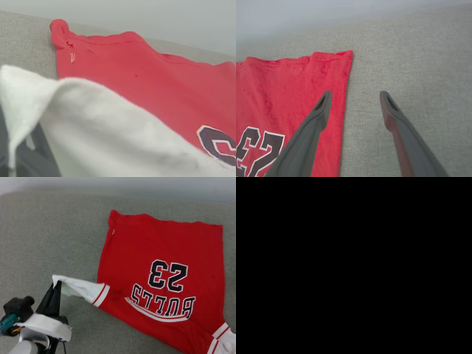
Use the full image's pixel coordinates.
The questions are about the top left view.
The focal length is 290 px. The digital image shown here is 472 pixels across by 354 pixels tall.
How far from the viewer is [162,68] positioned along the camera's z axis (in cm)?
40.5

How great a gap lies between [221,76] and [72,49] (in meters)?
0.213

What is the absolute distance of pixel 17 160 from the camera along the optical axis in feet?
0.238

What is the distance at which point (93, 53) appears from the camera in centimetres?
37.7

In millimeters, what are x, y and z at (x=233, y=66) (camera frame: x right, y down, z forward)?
(158, -31, 479)

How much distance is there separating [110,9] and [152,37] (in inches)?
4.97

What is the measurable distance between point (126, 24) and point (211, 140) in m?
0.408

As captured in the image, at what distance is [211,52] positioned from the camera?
1.776 ft

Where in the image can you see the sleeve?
(140, 166)

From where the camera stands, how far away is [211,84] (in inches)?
16.62

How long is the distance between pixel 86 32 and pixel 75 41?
6.2 centimetres

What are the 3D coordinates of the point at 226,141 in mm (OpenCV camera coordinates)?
(106, 54, 339)

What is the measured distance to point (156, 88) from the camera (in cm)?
36.9

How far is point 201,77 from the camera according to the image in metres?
0.427

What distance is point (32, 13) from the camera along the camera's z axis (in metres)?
0.604
